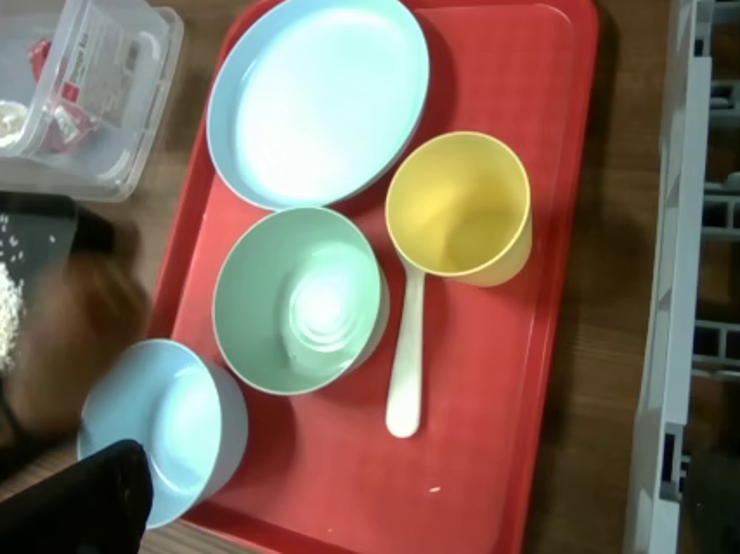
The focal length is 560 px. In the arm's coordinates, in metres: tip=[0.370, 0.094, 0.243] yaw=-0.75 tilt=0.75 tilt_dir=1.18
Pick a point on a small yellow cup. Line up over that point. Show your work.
Small yellow cup: pixel (460, 193)
Going straight down, the gripper lands at: (550, 431)
Error right in the picture ≈ -0.044 m
Error up in the picture ≈ 0.140 m
Picture right, in the arm's axes = (cos(yaw), sin(yaw)) = (cos(-0.75), sin(-0.75)) = (0.732, -0.682)
Picture up, in the arm's axes = (-sin(yaw), cos(yaw)) = (0.682, 0.732)
Move = error right * picture right + error up * picture up = -0.044 * (0.732, -0.682) + 0.140 * (0.682, 0.732) = (0.063, 0.132) m
Goal = tip + move = (0.370, 0.094) + (0.063, 0.132) = (0.433, 0.226) m
Length of the move = sqrt(0.063^2 + 0.132^2) = 0.146 m
Lined up already (within 0.02 m)? 0.146 >= 0.02, so no
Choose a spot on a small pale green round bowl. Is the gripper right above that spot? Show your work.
Small pale green round bowl: pixel (302, 289)
Going straight down, the gripper lands at: (550, 431)
Error right in the picture ≈ -0.162 m
Error up in the picture ≈ 0.092 m
Picture right, in the arm's axes = (cos(yaw), sin(yaw)) = (cos(-0.75), sin(-0.75)) = (0.732, -0.682)
Picture up, in the arm's axes = (-sin(yaw), cos(yaw)) = (0.682, 0.732)
Move = error right * picture right + error up * picture up = -0.162 * (0.732, -0.682) + 0.092 * (0.682, 0.732) = (-0.056, 0.178) m
Goal = tip + move = (0.370, 0.094) + (-0.056, 0.178) = (0.314, 0.272) m
Length of the move = sqrt((-0.056)^2 + 0.178^2) = 0.187 m
Lined up (within 0.02 m)? 0.187 >= 0.02, so no
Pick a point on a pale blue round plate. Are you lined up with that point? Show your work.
Pale blue round plate: pixel (324, 75)
Going straight down, the gripper lands at: (550, 431)
Error right in the picture ≈ -0.160 m
Error up in the picture ≈ 0.265 m
Picture right, in the arm's axes = (cos(yaw), sin(yaw)) = (cos(-0.75), sin(-0.75)) = (0.732, -0.682)
Picture up, in the arm's axes = (-sin(yaw), cos(yaw)) = (0.682, 0.732)
Move = error right * picture right + error up * picture up = -0.160 * (0.732, -0.682) + 0.265 * (0.682, 0.732) = (0.064, 0.303) m
Goal = tip + move = (0.370, 0.094) + (0.064, 0.303) = (0.434, 0.397) m
Length of the move = sqrt(0.064^2 + 0.303^2) = 0.310 m
Lined up (within 0.02 m)? 0.310 >= 0.02, so no
